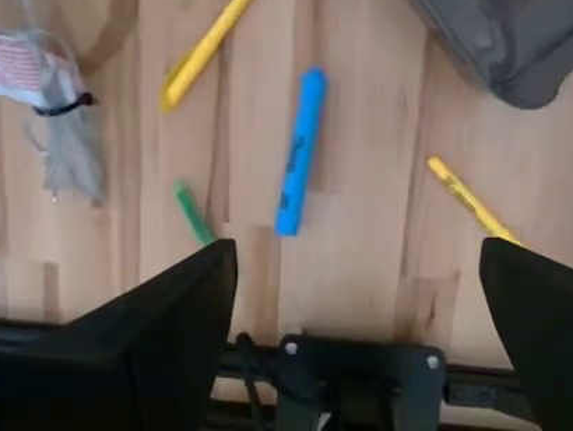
The approach-axis offset between the TCP and the blue marker at (301, 149) is 215 millimeters.
